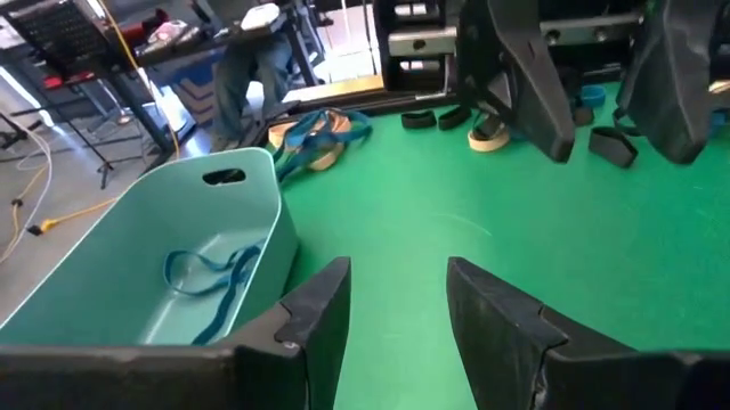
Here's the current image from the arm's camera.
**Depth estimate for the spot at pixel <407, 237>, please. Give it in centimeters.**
I'd say 41.6 centimeters.

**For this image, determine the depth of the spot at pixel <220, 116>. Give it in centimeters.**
Maybe 252.0 centimeters.

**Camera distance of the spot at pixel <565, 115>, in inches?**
Looks like 4.7 inches.

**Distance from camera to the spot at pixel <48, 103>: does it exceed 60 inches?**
yep

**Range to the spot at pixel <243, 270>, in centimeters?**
43.1 centimeters.

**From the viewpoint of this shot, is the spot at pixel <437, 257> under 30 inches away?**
yep

